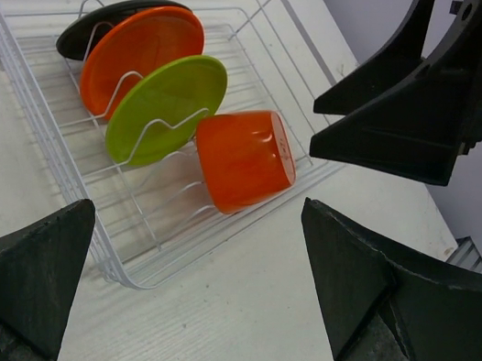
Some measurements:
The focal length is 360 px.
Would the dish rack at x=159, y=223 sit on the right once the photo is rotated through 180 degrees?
yes
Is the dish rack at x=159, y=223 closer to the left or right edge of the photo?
left
